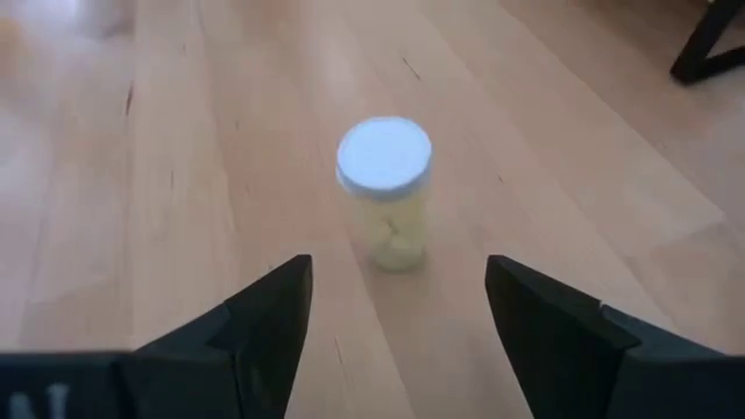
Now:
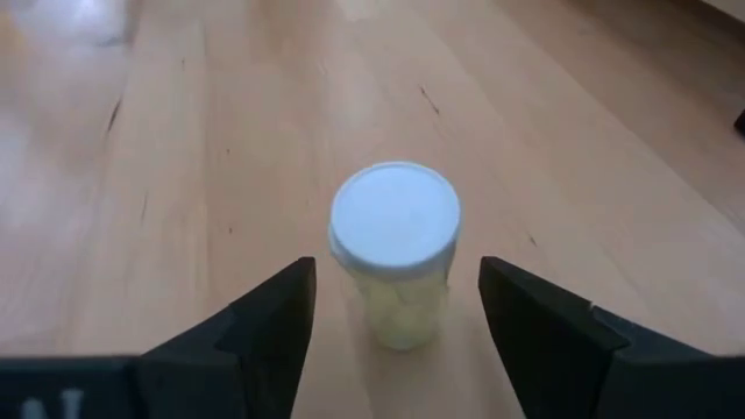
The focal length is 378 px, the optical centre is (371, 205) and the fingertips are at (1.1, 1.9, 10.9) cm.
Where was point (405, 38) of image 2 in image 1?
[387, 12]
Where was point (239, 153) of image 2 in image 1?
[247, 123]
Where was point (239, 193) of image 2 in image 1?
[252, 159]
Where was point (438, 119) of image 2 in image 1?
[419, 84]
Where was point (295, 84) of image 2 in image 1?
[290, 61]
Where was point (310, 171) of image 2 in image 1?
[312, 135]
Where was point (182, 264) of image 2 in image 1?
[212, 223]
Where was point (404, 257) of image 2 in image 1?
[390, 182]
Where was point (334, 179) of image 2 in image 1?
[334, 141]
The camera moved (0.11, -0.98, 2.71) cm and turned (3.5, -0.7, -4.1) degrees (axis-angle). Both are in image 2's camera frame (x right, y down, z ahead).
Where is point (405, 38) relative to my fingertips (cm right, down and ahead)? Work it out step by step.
In image 1: (387, 12)
Lens distortion: small
With the camera's turn undone = (387, 12) rotated by (-3.5, 0.7, 4.1) degrees = (404, 42)
Parallax in y = 42 − 38 = 4 px, too small to triangulate
Depth by eye ≈ 22.4 cm
Right of the camera = (x − centre x) × depth / focal length = (405 − 371) × 22.4 / 378 = 2.0 cm
Down from the camera = (y − centre y) × depth / focal length = (38 − 205) × 22.4 / 378 = -9.9 cm
From the fingertips = (right, down, depth) − fingertips = (2.0, -9.9, 22.4) − (1.1, 1.9, 10.9) = (0.9, -11.8, 11.5) cm
Would closing now pinch that exact spot? no
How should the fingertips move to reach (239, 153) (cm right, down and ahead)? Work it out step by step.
In image 1: (247, 123)
Lens distortion: small
With the camera's turn undone = (247, 123) rotated by (-3.5, 0.7, 4.1) degrees = (259, 139)
Parallax in x = 259 − 239 = 20 px
Pixels from centre = 259 − 371 = -112 px
Depth = (focal length × move right − pixels from centre × move ahead) / parallax = (378 × 0.11 − (-112) × 2.71) / 20 = (41.58 − (-303.52)) / 20 = 345.1 / 20 = 17.3 cm
Right of the camera = (x − centre x) × depth / focal length = (239 − 371) × 17.3 / 378 = -6.0 cm
Down from the camera = (y − centre y) × depth / focal length = (153 − 205) × 17.3 / 378 = -2.4 cm
From the fingertips = (right, down, depth) − fingertips = (-6.0, -2.4, 17.3) − (1.1, 1.9, 10.9) = (-7.1, -4.3, 6.4) cm
Would closing now pinch that exact spot? no
